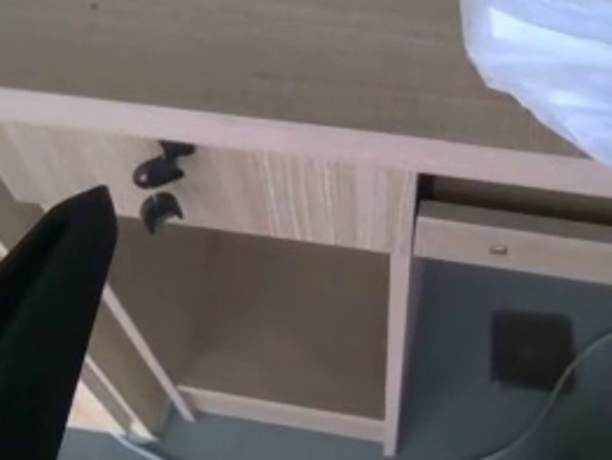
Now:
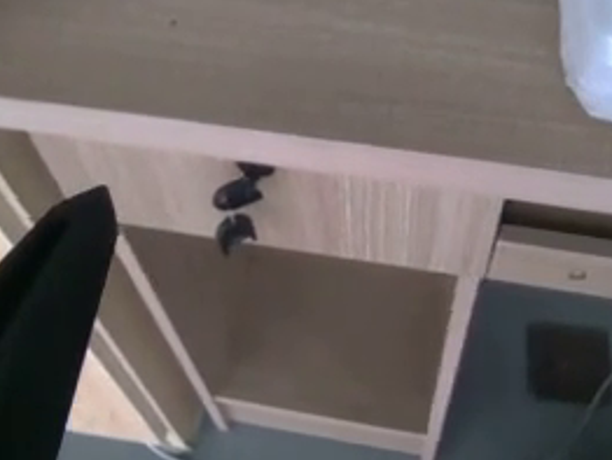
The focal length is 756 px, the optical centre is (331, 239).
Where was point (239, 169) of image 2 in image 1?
[160, 147]
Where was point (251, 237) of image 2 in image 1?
[177, 216]
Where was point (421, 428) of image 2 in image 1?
[380, 414]
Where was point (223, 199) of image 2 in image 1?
[143, 177]
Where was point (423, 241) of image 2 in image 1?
[347, 218]
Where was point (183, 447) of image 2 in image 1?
[149, 436]
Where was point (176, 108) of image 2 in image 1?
[92, 88]
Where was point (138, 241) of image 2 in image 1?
hidden
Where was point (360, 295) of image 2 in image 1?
[323, 284]
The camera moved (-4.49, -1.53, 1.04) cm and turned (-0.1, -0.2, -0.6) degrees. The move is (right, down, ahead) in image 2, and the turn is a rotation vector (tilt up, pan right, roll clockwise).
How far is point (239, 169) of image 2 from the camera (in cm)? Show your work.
Match in image 1: (160, 147)
Lens distortion: small
With the camera's turn undone = (160, 147) rotated by (0.1, 0.2, 0.6) degrees = (164, 144)
Parallax in x = 164 − 239 = -75 px
Pixels from centre = 164 − 331 = -167 px
Depth = (focal length × move right − pixels from centre × move ahead) ÷ parallax = (756 × (-4.49) − (-167) × 1.04) ÷ (-75) = (-3394.44 − (-173.68)) ÷ (-75) = -3220.76 ÷ (-75) = 42.9 cm
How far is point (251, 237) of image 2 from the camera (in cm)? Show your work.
Match in image 1: (177, 216)
Lens distortion: small
With the camera's turn undone = (177, 216) rotated by (0.1, 0.2, 0.6) degrees = (180, 213)
Parallax in x = 180 − 251 = -71 px
Pixels from centre = 180 − 331 = -151 px
Depth = (focal length × move right − pixels from centre × move ahead) ÷ parallax = (756 × (-4.49) − (-151) × 1.04) ÷ (-71) = (-3394.44 − (-157.04)) ÷ (-71) = -3237.4 ÷ (-71) = 45.6 cm
